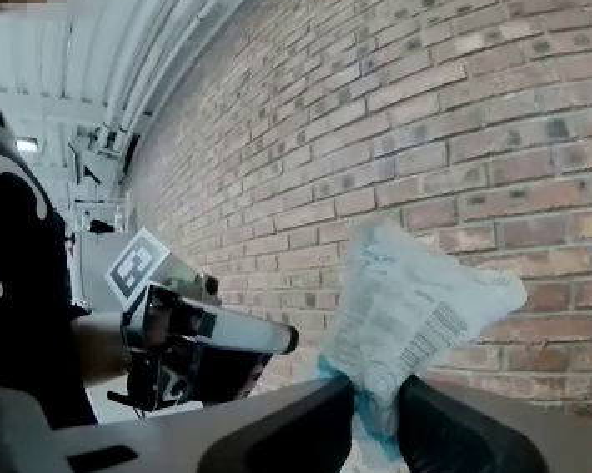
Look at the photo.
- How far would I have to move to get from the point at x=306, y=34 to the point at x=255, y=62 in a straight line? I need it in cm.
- Approx. 29.2 cm.
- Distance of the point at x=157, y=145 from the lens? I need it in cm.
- Approx. 208.5 cm.
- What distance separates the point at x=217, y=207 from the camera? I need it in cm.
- Approx. 112.8 cm.
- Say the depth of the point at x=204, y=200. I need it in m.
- Approx. 1.238 m.
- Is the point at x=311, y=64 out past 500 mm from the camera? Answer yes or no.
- Yes.
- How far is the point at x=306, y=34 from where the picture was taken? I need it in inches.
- Approx. 30.0 in.
